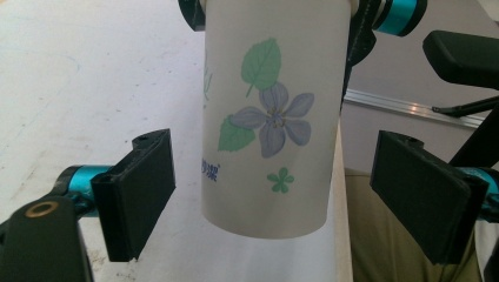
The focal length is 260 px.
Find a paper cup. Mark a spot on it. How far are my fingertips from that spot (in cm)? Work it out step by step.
Where the fingertips would meet: at (271, 157), depth ≈ 11.4 cm
Paper cup: at (278, 39), depth ≈ 7.3 cm
Forward = object depth - fingertip depth = 7.3 - 11.4 = -4.1 cm
Right of the fingertips ≈ -0.1 cm
Down from the fingertips ≈ -3.7 cm
Distance = √(forward² + right² + down²) = √((-4.1)² + (-0.1)² + (-3.7)²) = 5.5 cm
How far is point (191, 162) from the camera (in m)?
0.237
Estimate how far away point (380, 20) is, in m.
0.098
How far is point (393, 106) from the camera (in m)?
1.188
